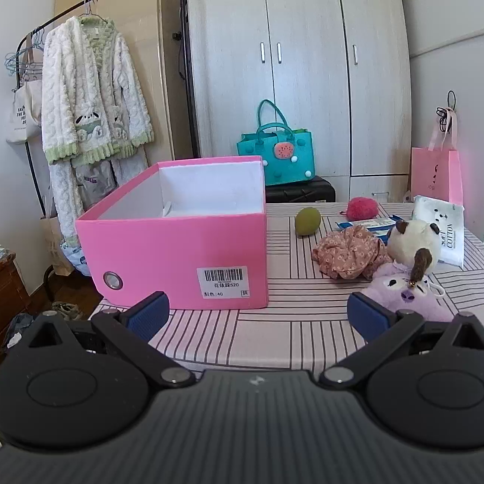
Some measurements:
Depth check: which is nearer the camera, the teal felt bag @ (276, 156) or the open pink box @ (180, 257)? open pink box
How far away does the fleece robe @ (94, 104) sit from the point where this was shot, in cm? 86.9
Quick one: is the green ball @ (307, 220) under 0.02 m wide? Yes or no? no
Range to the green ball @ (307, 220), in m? 0.434
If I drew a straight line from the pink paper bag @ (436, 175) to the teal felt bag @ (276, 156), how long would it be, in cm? 65.9
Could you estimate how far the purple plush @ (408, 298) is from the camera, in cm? 23.5
